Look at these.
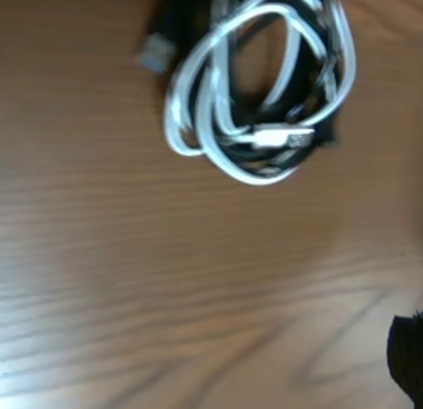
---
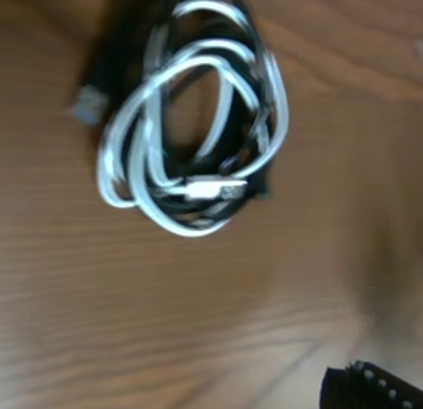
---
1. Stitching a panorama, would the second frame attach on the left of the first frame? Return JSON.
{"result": "no"}
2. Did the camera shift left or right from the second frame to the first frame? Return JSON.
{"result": "left"}
